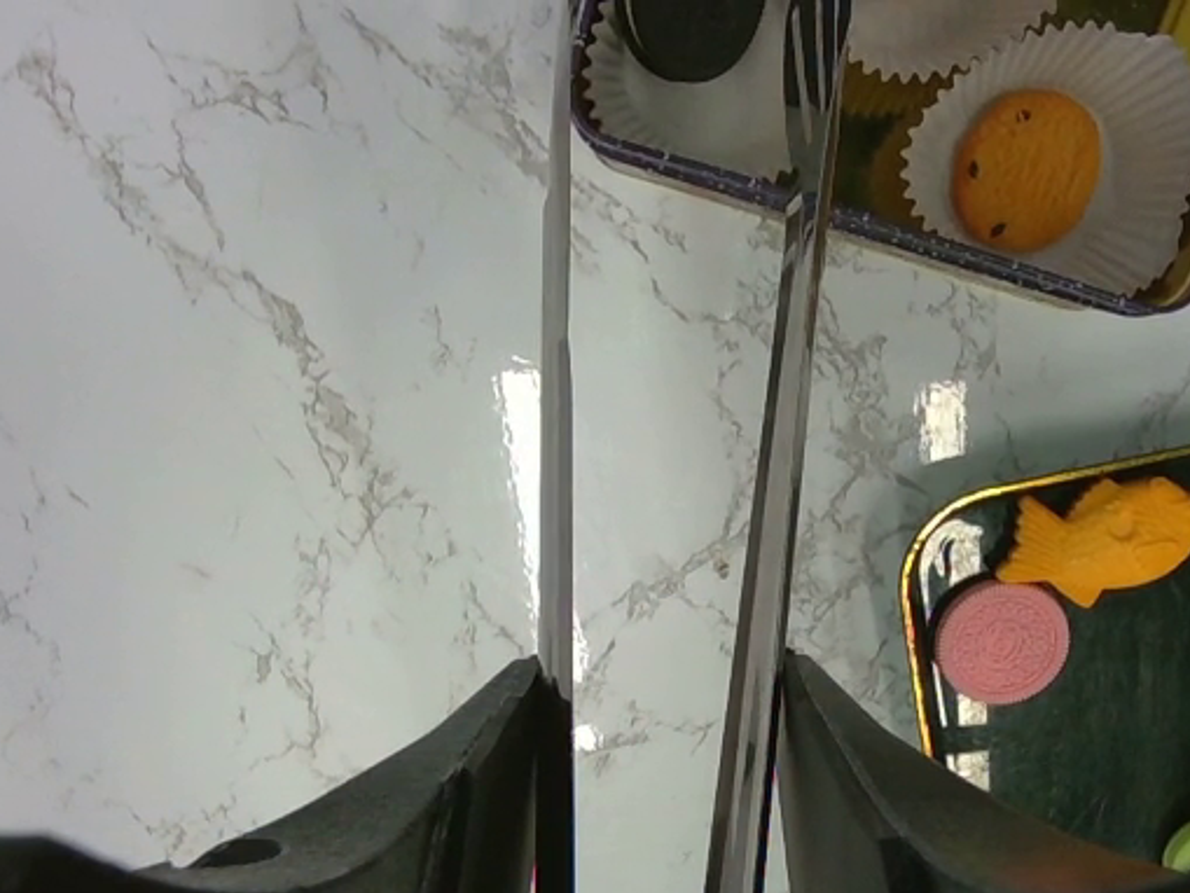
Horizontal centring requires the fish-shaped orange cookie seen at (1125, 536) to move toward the left.
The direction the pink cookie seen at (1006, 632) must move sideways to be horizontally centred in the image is left.
